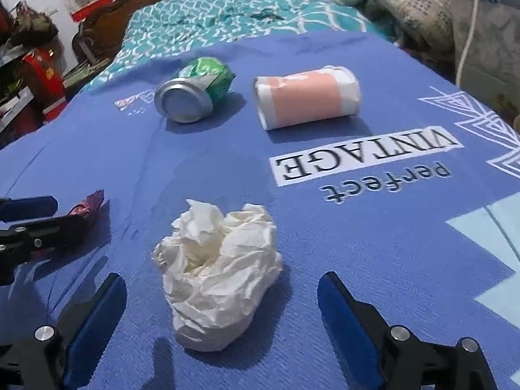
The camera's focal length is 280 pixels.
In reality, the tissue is 2.1 inches wide.
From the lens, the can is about 10.2 inches away.
